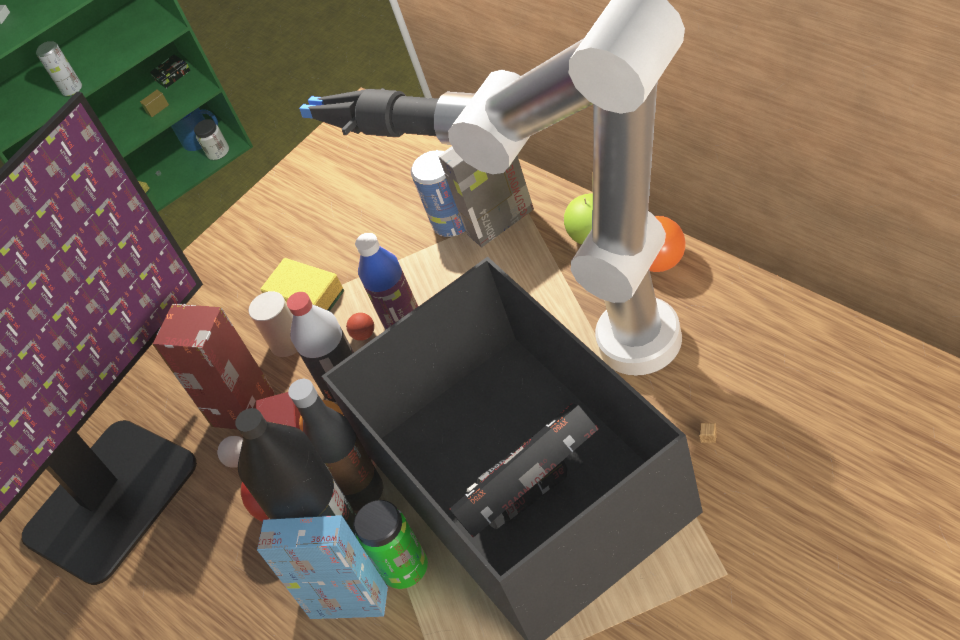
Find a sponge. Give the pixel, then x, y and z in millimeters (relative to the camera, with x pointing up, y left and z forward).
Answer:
(305,280), at (57, 254, 1909)

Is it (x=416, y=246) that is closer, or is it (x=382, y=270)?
(x=382, y=270)

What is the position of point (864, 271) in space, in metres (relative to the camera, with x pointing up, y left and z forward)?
(0.069, -0.546, 1.862)

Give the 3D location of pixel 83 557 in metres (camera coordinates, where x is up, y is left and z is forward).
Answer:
(-0.314, 0.525, 1.735)

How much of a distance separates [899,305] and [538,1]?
0.68 metres

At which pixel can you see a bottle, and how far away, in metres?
(384,281), 1.755 metres

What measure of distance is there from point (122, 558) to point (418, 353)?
476mm

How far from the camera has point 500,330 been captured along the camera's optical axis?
5.787ft

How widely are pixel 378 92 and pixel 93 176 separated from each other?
363 millimetres

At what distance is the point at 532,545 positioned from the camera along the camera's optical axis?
1.59 m

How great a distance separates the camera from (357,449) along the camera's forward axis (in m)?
1.61

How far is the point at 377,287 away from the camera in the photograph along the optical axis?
5.780 feet

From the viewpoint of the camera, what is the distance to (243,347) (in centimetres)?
175.7

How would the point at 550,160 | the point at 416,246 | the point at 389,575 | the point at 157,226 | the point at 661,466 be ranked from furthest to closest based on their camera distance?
the point at 550,160
the point at 416,246
the point at 157,226
the point at 389,575
the point at 661,466

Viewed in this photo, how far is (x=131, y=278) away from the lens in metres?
1.70

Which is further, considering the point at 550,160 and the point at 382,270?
the point at 550,160

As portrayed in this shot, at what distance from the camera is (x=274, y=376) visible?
1863 millimetres

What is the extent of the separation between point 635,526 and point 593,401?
0.21 m

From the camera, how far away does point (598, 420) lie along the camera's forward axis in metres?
1.68
